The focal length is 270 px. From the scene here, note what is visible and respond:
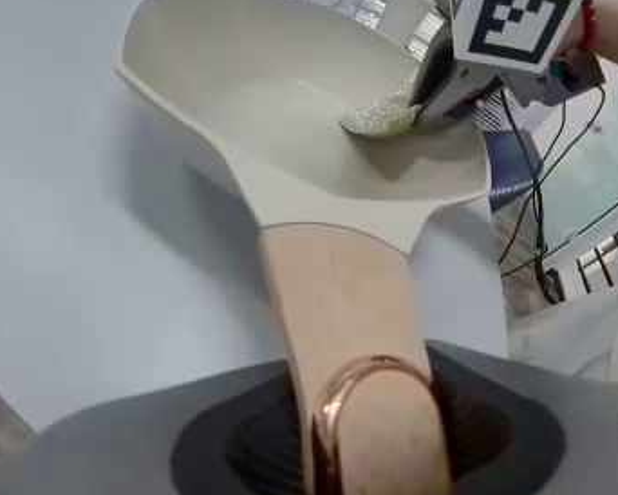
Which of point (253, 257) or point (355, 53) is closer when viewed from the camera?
point (253, 257)

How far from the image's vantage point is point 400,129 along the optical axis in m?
0.242

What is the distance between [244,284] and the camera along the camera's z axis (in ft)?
0.554

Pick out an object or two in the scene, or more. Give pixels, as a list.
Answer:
- handle (327,295)

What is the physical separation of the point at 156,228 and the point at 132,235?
1.5cm

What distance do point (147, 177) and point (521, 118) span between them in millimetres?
1381

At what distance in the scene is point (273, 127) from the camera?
22.8cm

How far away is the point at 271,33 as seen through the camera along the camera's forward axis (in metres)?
0.245

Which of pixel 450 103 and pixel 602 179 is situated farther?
pixel 602 179

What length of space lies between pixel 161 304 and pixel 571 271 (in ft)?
7.903

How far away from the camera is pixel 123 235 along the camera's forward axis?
6.28 inches

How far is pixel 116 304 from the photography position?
0.457 ft

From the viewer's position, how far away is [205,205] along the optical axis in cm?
18.9

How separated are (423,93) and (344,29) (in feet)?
0.391

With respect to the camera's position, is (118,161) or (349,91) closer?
(118,161)

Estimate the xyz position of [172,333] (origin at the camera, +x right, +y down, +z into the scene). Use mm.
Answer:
(-73, 46, 142)

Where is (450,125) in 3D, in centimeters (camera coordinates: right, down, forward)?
(13.2, -11.5, 21.7)

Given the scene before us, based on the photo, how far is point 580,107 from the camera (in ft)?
4.215
